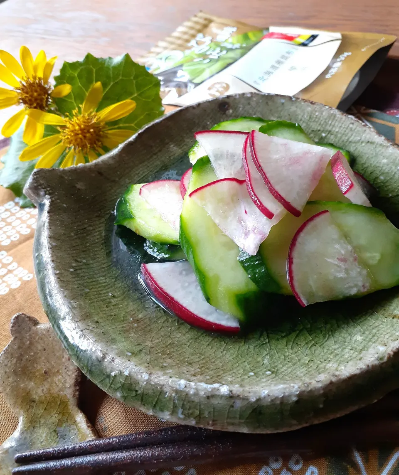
the snack packaging bag @ [265, 61] depth from viewpoint (inches) ... 11.6
viewer distance to the green leaf @ [113, 86] (inches) ... 9.6
distance camera to the yellow flower @ [79, 132] (inches) ... 8.5
